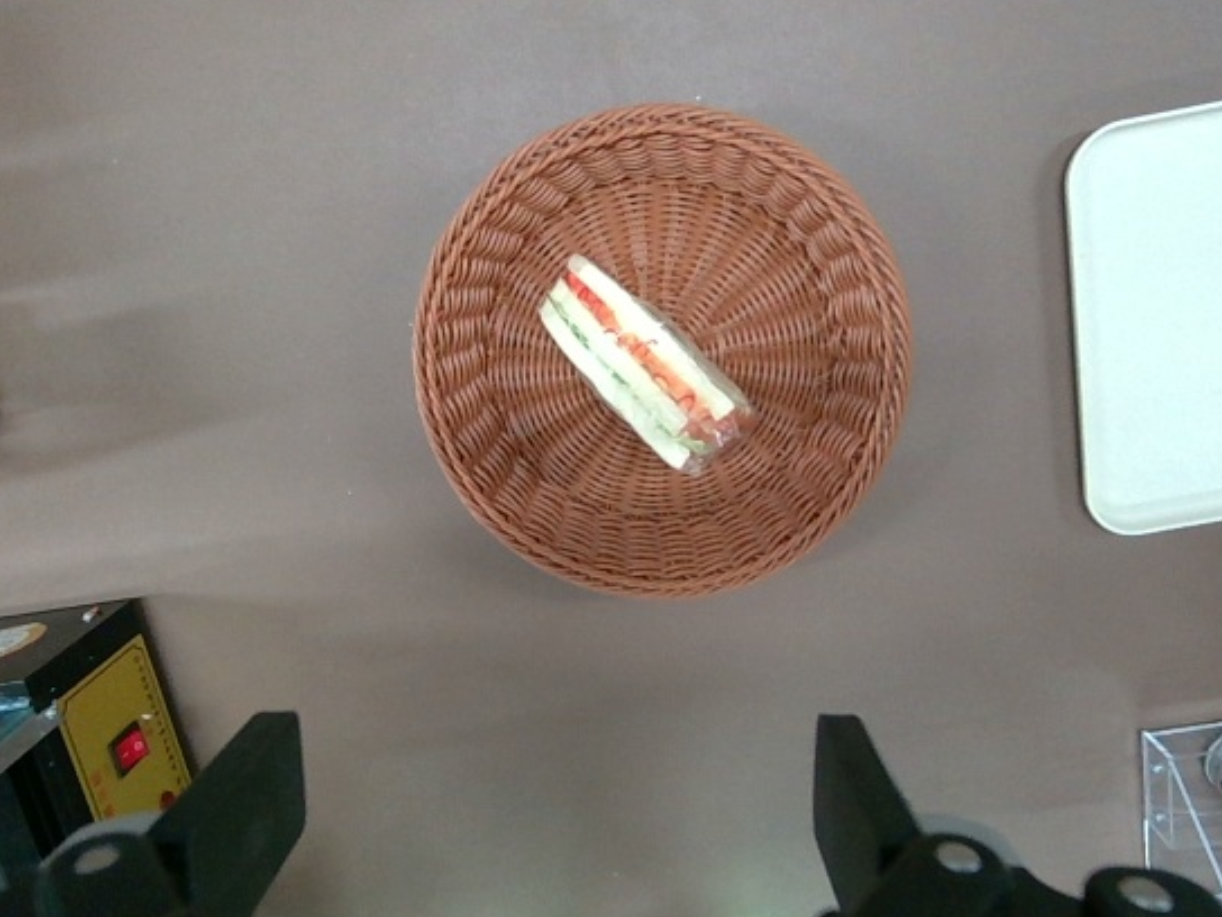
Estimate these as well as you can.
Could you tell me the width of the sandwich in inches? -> 2.1
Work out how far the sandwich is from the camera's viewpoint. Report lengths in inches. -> 18.6
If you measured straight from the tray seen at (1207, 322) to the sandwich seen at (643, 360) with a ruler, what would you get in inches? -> 14.5
